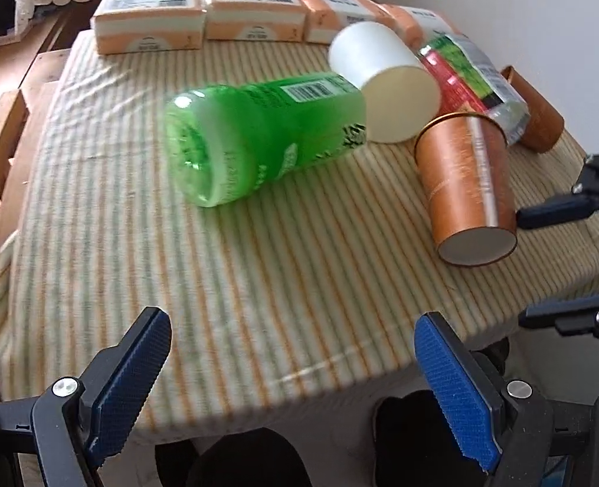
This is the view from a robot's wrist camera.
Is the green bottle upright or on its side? On its side
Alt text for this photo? Bottles, paper cups and small boxes on a table with a striped cloth, seen from a gripper's camera.
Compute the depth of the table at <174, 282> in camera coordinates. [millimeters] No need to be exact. 181
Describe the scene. A striped cloth covers a table holding paper cups, plastic bottles and a row of boxes along the back. Blue-padded gripper fingers reach in from the bottom, and other dark gripper tips show at the right edge.
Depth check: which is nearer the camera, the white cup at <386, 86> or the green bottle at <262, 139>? green bottle
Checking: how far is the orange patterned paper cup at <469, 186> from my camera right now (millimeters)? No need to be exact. 195
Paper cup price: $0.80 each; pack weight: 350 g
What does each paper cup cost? Each paper cup costs $0.80.
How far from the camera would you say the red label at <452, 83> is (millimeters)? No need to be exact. 257
